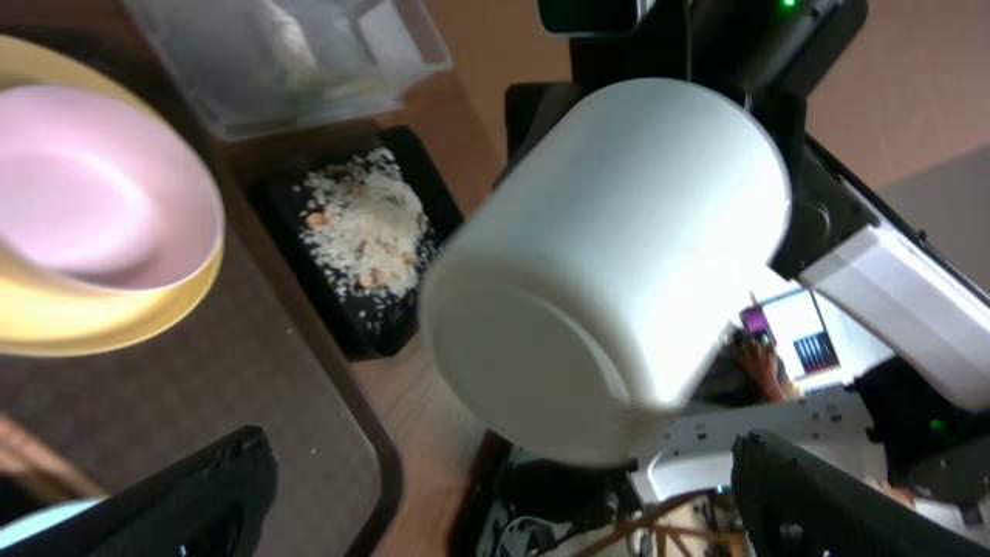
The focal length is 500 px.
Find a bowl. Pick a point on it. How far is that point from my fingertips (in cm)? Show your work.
Where the fingertips would meet: at (493, 457), depth: about 9.5 cm
Bowl: at (112, 208), depth: about 30.8 cm
Ahead = object depth - fingertip depth = 30.8 - 9.5 = 21.3 cm
Right of the fingertips: about -23.8 cm
Down from the fingertips: about -7.8 cm
Straight-line distance = sqrt(ahead^2 + right^2 + down^2) = sqrt(21.3^2 + (-23.8)^2 + (-7.8)^2) = 32.9 cm
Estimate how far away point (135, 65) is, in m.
0.361
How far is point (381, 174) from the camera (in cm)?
58.1
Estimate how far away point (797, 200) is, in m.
0.272
